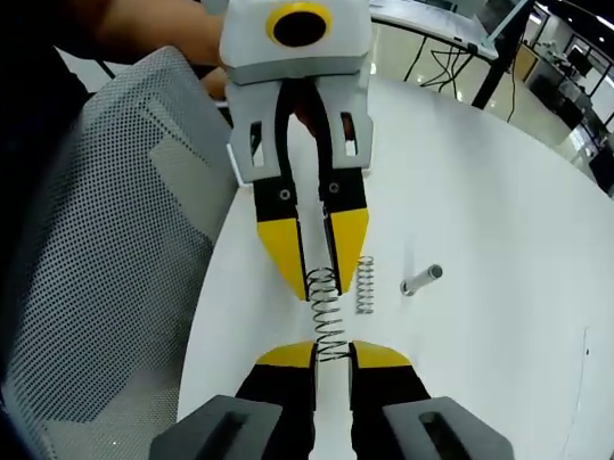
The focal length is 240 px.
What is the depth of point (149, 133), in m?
0.160
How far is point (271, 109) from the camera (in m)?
0.113
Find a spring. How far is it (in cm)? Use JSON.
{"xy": [365, 271], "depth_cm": 22.2}
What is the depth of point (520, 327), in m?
0.203
